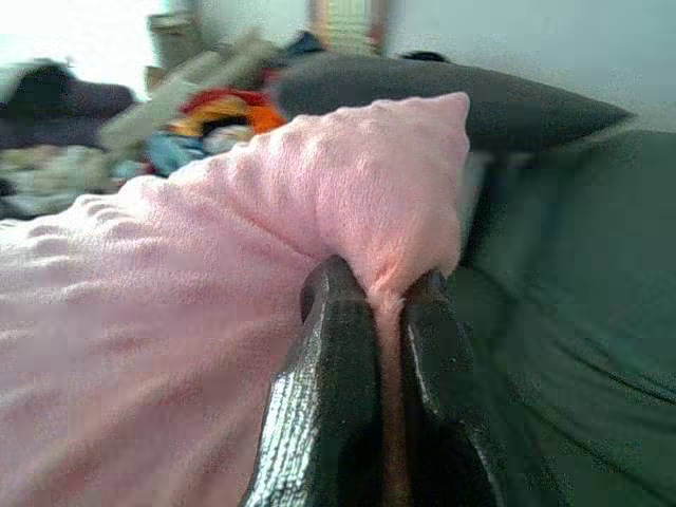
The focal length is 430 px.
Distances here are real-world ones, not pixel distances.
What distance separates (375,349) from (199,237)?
0.07 metres

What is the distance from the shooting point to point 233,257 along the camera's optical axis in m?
0.12

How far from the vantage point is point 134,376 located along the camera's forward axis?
3.64 inches

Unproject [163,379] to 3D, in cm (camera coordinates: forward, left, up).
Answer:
(9.2, 3.7, -2.8)

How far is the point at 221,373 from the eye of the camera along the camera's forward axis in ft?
0.31

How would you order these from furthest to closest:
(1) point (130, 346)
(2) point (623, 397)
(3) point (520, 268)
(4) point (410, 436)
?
(3) point (520, 268), (2) point (623, 397), (1) point (130, 346), (4) point (410, 436)

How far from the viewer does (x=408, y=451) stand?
6.6cm

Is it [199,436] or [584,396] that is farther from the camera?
[584,396]

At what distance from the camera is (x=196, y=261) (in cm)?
11.5

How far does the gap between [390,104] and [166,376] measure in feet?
0.40

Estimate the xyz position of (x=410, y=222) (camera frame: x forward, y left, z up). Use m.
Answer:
(0.088, -0.015, 0.005)

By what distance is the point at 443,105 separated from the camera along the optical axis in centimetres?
17.7

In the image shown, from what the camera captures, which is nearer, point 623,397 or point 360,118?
point 360,118

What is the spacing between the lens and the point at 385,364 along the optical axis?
0.07 metres

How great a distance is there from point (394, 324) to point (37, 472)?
0.07 metres

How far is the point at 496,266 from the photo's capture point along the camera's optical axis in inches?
36.76

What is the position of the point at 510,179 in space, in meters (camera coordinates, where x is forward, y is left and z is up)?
(0.982, -0.394, 0.156)

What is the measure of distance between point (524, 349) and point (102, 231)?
0.83m

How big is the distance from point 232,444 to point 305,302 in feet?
0.10

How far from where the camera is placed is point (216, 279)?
0.366ft

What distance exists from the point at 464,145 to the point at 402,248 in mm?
98

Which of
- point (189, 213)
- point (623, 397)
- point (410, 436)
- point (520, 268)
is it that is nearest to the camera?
point (410, 436)

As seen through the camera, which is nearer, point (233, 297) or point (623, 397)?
point (233, 297)
